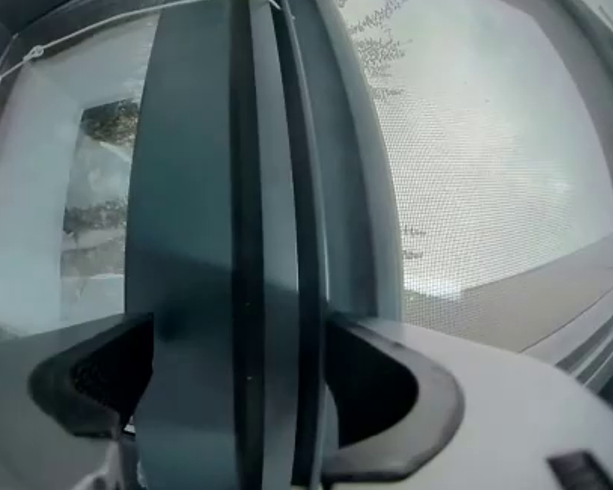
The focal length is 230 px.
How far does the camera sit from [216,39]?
0.100 m

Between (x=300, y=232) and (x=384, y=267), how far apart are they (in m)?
0.045

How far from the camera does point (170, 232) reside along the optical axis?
10.1 cm

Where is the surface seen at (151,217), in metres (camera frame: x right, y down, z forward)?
(-0.078, -0.012, 0.098)

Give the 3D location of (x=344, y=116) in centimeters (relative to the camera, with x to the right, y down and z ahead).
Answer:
(2.3, -6.7, 11.5)

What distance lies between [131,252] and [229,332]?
2.57 inches

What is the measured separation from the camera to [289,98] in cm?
10.9

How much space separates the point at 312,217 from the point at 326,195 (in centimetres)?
1.4

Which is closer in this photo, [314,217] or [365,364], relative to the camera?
[365,364]

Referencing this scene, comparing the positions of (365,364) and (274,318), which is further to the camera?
(274,318)

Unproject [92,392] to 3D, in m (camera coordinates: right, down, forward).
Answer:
(-0.060, 0.050, 0.046)

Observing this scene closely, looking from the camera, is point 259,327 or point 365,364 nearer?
point 365,364

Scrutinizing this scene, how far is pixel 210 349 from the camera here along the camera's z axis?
10.6 cm

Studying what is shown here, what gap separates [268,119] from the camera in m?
0.102

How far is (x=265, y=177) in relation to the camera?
4.04 inches

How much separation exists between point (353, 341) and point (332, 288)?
0.030m

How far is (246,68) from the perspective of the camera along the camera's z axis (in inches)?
3.96

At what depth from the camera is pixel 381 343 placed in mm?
78

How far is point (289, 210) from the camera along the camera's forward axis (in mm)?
107

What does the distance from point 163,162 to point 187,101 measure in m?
0.038
